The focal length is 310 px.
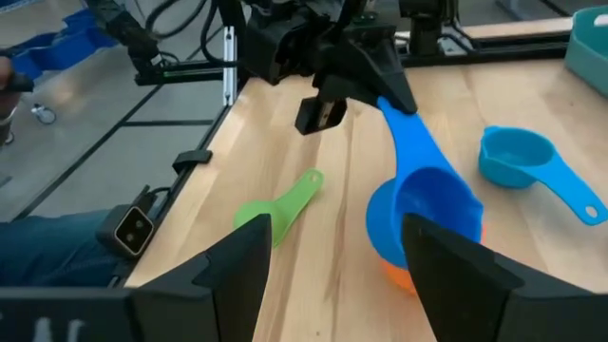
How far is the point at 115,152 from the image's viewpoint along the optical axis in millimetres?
2036

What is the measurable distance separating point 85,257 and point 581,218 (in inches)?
27.92

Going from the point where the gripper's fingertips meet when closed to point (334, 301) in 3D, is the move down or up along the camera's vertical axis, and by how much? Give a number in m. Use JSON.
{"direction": "down", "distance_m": 0.098}

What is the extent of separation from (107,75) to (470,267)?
3.832 meters

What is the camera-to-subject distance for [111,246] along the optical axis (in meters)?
0.322

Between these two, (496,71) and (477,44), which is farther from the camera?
(477,44)

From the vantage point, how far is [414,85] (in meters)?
0.527

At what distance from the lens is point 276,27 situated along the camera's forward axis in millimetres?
232

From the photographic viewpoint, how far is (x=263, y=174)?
0.420m

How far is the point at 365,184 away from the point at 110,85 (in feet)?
10.801

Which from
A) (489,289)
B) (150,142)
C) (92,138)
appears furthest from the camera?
(92,138)

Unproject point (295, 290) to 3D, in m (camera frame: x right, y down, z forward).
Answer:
(-0.010, 0.112, 0.291)

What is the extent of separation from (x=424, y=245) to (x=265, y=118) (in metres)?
0.461

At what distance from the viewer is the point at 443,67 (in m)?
0.553

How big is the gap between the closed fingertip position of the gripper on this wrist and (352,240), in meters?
0.222

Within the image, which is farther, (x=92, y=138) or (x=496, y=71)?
(x=92, y=138)

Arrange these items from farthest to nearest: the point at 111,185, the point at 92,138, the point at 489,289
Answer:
1. the point at 92,138
2. the point at 111,185
3. the point at 489,289

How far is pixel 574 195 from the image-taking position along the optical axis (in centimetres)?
28.5

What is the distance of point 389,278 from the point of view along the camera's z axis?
28.5 centimetres

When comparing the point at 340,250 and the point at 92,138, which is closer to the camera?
the point at 340,250

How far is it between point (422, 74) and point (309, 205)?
349 mm

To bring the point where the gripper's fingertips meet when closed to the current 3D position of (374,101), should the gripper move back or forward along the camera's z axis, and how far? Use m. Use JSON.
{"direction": "forward", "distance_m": 0.142}

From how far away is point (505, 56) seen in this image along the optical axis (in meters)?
0.532

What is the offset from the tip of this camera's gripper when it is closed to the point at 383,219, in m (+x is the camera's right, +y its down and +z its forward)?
(0.046, 0.016, 0.117)

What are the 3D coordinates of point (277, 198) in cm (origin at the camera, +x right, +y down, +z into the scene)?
(-3.5, 3.2, 38.2)

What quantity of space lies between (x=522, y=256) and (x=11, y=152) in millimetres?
3115

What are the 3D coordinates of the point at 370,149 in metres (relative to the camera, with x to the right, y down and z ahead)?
(0.088, -0.031, 0.422)
